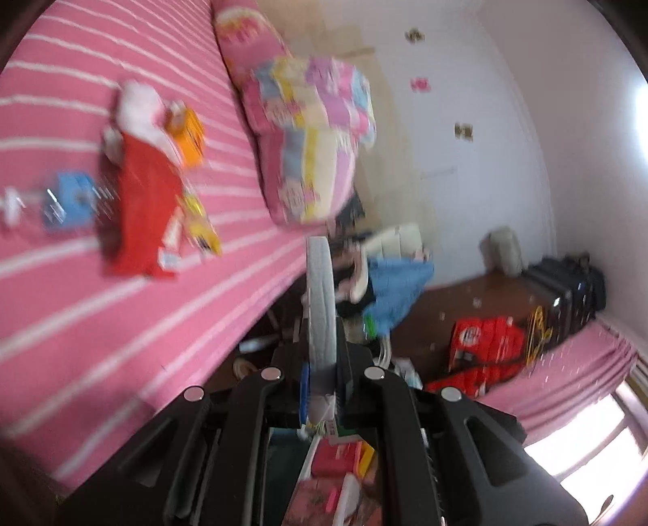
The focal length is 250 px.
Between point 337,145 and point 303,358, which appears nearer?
point 303,358

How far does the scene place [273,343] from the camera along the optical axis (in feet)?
4.428

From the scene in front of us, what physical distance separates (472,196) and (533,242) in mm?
784

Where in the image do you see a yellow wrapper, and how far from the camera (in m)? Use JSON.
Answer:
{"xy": [201, 227], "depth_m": 0.360}

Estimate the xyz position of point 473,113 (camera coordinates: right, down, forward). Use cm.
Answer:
(124.2, -124.4, 149.3)

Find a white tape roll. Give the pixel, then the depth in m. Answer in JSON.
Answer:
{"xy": [321, 308], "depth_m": 0.095}

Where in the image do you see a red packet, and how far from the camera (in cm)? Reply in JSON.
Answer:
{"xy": [144, 215], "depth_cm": 22.7}

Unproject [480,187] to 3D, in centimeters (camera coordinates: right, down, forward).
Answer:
(127.7, -62.1, 165.3)

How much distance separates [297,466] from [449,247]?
1835 millimetres

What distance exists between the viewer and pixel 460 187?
1.696 m

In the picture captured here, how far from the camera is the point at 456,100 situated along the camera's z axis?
1.499m

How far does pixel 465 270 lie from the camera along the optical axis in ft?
6.068

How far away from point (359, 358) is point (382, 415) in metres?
0.032

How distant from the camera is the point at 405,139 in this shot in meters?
1.697

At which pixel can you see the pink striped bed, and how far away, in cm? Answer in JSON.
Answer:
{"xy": [122, 324], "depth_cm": 21.2}

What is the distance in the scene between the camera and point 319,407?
3.84 inches

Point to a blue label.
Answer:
(69, 200)

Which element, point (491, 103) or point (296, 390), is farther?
point (491, 103)

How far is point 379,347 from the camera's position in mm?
1361

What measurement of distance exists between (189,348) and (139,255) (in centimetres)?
17.0

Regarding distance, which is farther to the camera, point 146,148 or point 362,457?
point 362,457

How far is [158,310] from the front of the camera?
10.88 inches

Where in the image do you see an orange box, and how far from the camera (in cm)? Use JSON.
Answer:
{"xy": [190, 136], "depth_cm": 33.7}
